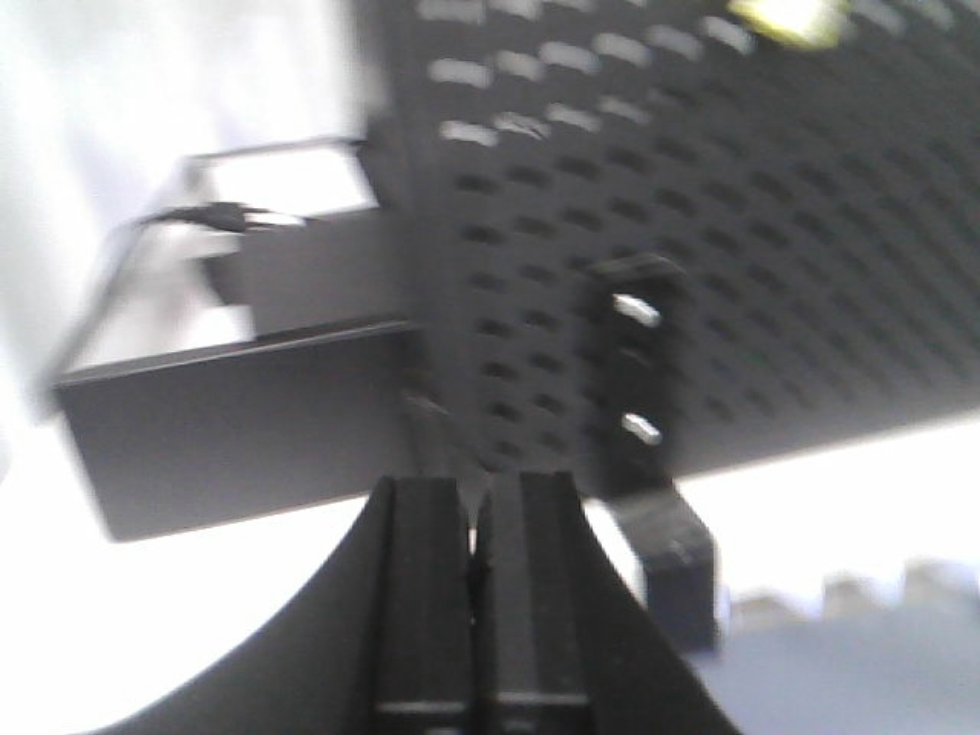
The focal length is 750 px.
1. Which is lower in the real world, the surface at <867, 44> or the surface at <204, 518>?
the surface at <204, 518>
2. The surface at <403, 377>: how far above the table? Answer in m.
0.048 m
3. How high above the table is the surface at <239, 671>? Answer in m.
0.148 m
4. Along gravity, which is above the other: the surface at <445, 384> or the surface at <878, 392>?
the surface at <445, 384>
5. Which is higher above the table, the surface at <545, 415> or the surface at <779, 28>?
the surface at <779, 28>
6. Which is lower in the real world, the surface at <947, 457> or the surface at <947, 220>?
the surface at <947, 457>
